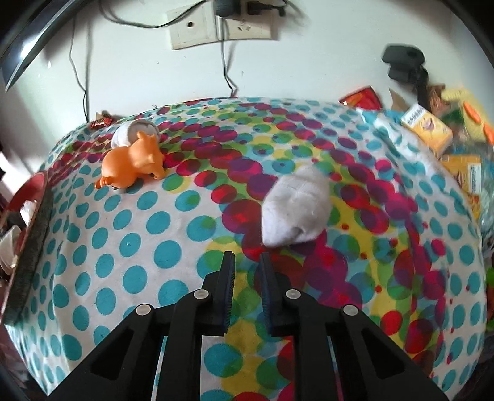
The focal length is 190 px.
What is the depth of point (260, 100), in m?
0.295
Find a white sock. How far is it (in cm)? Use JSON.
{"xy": [293, 210], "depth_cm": 11.8}
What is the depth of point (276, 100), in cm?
29.4
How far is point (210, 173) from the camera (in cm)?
19.0
